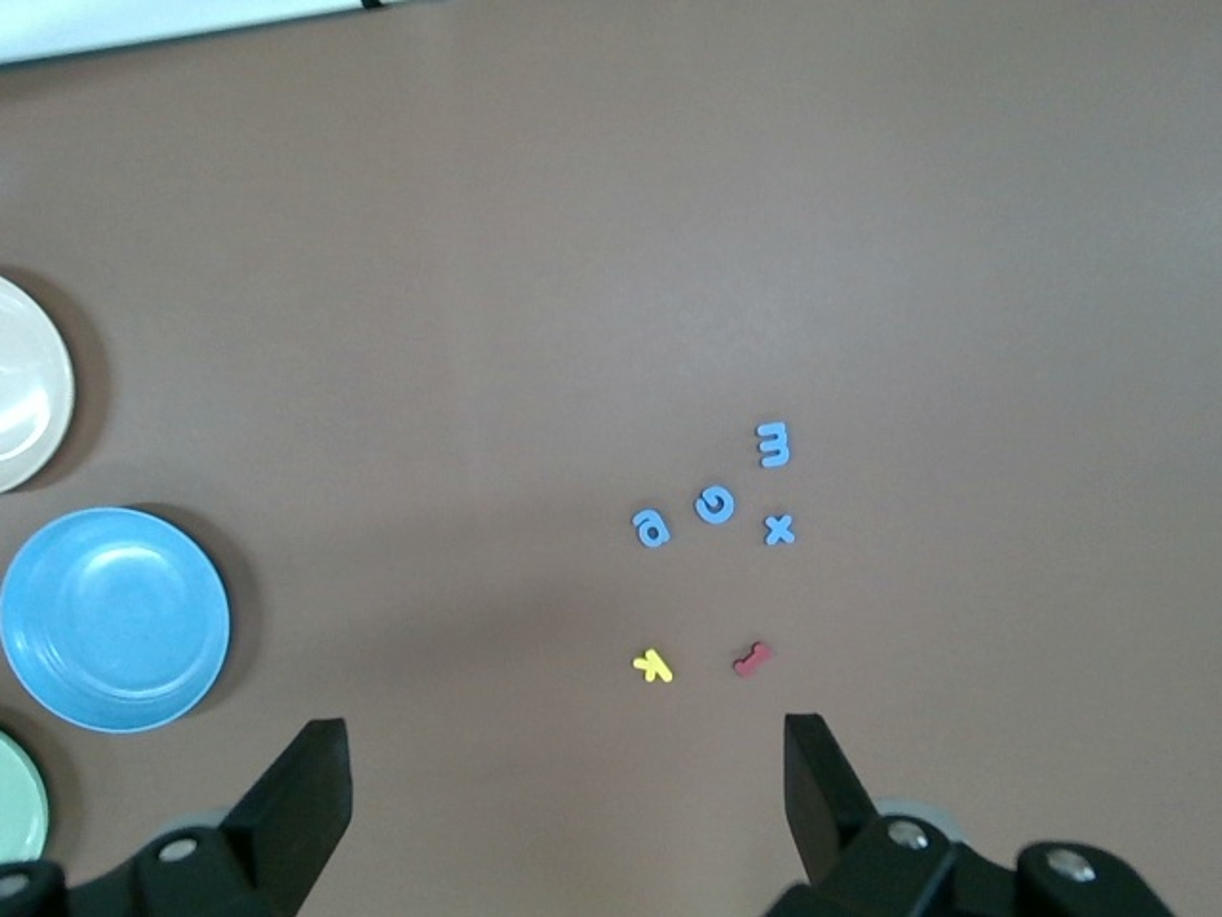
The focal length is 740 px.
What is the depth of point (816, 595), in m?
0.649
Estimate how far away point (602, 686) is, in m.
0.658
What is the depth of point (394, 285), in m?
0.631
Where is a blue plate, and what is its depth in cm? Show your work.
Location: (115, 618)
Opposite edges: (115, 509), (115, 732)
Apparent span = 732 - 509 = 223 px
True span: about 19.7 cm
Distance from the camera = focal length * true span / apparent span = 740 * 19.7 / 223 = 65.4 cm
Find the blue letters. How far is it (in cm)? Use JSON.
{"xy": [715, 503], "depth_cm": 64.1}
